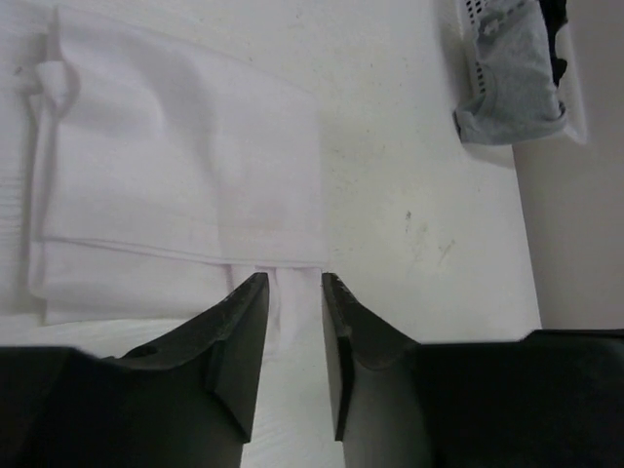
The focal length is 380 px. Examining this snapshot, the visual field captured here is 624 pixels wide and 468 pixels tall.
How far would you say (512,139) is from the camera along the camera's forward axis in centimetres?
51.9

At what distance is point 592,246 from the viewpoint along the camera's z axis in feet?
2.095

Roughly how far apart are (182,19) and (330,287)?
8.57 inches

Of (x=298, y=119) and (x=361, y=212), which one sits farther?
(x=361, y=212)

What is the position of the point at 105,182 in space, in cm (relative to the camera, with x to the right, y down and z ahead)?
(-10.0, -2.8, 18.9)

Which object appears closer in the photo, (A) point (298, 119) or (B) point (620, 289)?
(A) point (298, 119)

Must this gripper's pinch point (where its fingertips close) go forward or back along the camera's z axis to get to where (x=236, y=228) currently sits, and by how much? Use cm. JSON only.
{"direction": "forward", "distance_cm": 8.4}

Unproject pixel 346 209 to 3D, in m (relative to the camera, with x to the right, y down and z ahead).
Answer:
(0.036, -0.026, 0.333)

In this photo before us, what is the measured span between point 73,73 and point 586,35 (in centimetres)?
79.6

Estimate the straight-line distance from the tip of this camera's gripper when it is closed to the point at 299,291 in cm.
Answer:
12.1

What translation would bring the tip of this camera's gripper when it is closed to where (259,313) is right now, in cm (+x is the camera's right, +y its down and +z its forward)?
(-1.0, 0.8, -2.3)

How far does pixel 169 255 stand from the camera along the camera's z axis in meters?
0.207

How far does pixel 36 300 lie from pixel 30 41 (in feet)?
0.414

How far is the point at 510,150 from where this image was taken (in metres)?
0.662

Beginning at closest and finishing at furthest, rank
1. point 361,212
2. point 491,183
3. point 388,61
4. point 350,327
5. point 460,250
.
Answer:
point 350,327, point 361,212, point 388,61, point 460,250, point 491,183

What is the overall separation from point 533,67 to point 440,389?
0.553m

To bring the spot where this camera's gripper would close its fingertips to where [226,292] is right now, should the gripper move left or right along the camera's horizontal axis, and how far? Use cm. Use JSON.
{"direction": "left", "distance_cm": 4.2}

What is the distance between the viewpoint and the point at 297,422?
0.265 m

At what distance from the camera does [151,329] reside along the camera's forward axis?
0.675ft

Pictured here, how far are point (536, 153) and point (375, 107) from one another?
18.50 inches

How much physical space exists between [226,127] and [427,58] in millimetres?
365

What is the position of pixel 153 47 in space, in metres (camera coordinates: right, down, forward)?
(-0.078, -0.099, 0.195)

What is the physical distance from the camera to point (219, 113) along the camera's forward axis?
0.224 metres

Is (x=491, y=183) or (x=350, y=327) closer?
(x=350, y=327)

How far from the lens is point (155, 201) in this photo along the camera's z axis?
0.680 ft

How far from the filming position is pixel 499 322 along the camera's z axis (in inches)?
20.80

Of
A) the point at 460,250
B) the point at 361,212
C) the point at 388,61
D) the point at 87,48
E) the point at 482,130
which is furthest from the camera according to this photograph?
the point at 482,130
